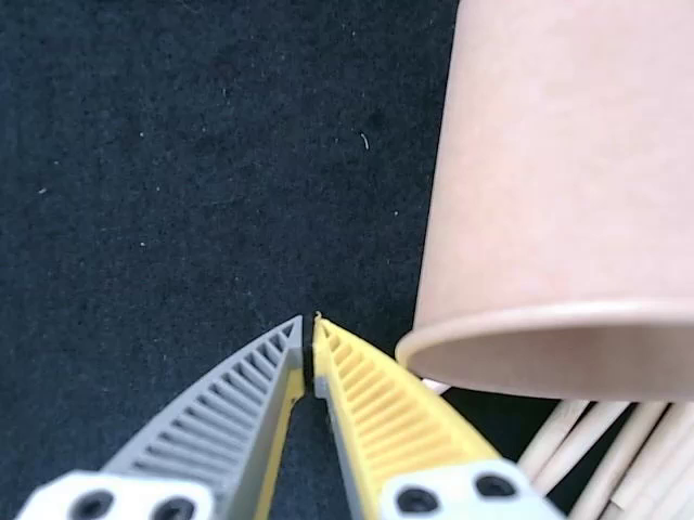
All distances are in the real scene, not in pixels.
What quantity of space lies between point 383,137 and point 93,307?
0.096m

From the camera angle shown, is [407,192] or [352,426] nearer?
[352,426]

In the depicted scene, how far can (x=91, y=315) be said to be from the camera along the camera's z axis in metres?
0.140

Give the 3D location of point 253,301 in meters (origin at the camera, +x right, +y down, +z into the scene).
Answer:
(-0.023, 0.014, 0.139)

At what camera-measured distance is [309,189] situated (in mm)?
141

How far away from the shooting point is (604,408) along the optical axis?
129 millimetres

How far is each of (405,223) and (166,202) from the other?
0.069 metres

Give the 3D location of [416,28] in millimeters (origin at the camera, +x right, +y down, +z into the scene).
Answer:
(24, -66, 145)

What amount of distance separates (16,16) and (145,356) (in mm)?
110

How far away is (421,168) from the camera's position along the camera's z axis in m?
0.141

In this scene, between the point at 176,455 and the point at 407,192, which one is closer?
the point at 176,455

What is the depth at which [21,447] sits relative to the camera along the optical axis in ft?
0.454

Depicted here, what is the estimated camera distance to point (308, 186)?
0.464ft

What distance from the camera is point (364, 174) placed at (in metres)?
0.141

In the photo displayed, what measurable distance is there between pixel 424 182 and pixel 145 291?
0.280ft

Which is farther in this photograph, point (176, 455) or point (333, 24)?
point (333, 24)

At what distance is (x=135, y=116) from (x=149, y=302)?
0.055m

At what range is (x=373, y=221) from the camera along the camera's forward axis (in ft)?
0.460

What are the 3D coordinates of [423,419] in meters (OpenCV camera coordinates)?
(0.016, 0.030, 0.090)

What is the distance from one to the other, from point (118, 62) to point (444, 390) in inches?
5.25

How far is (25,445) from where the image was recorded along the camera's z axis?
0.138m
